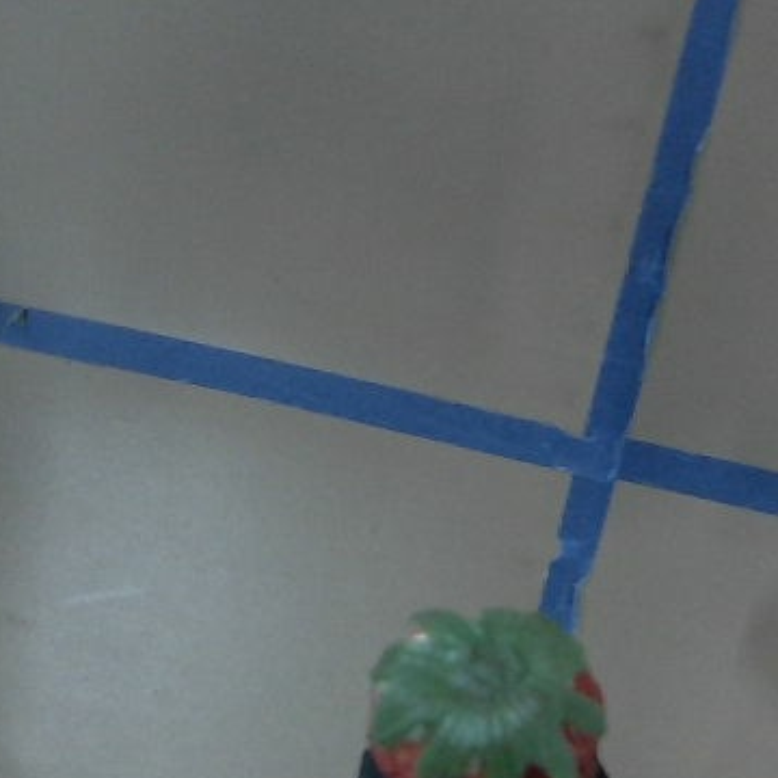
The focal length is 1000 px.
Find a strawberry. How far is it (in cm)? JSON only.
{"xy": [489, 718], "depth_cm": 13.2}
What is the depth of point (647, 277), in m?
0.220
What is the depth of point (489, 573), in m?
0.235
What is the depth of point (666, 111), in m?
0.214
